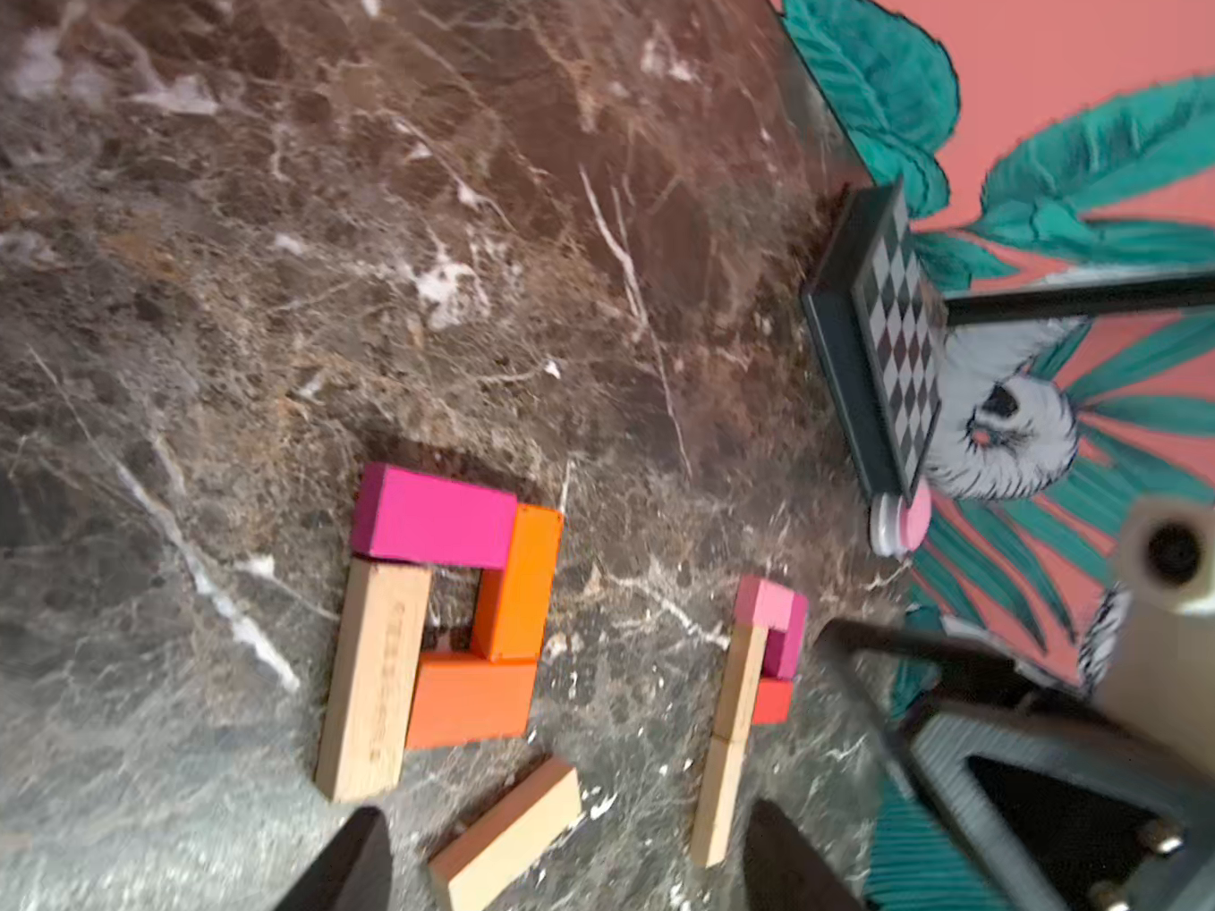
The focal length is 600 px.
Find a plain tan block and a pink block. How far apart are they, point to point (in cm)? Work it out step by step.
Plain tan block: pixel (483, 861), depth ~ 24.9 cm
Pink block: pixel (424, 518), depth ~ 21.1 cm
Offset in the image plane ~ 13.5 cm
Depth offset = 24.9 - 21.1 = 3.8 cm
Total distance = sqrt(offset in the image plane**2 + depth offset**2) = sqrt(13.5**2 + 3.8**2) = 14.0 cm
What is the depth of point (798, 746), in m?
0.52
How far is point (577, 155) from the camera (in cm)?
27.0
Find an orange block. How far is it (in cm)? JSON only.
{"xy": [514, 604], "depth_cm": 24.7}
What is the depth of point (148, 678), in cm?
17.0
